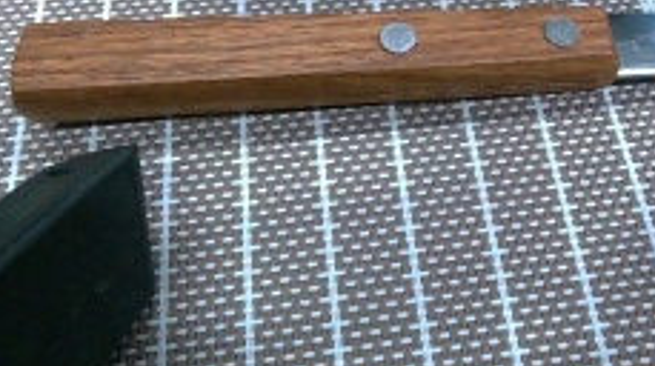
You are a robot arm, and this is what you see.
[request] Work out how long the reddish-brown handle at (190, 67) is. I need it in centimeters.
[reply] approximately 9.7 centimeters
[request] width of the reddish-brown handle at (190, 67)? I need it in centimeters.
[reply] approximately 1.5 centimeters
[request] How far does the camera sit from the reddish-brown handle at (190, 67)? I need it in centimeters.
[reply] approximately 9.8 centimeters
